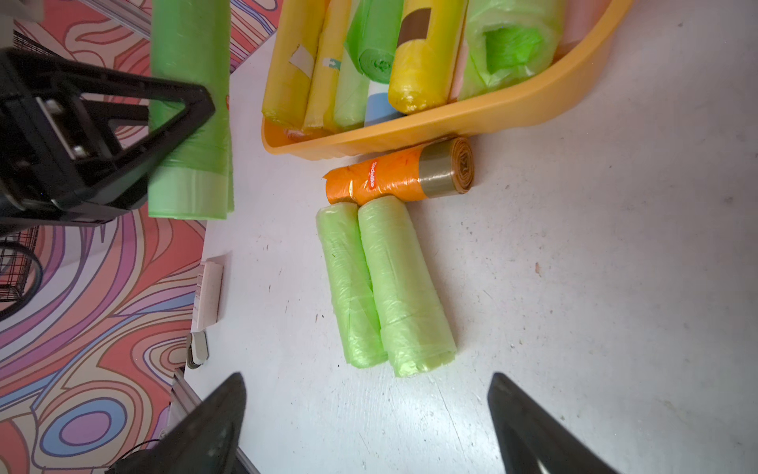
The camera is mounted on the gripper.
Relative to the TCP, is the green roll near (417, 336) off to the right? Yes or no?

yes

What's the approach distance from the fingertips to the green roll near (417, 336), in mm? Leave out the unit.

83

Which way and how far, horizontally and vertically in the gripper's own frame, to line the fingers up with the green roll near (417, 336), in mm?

right: 36, down: 62

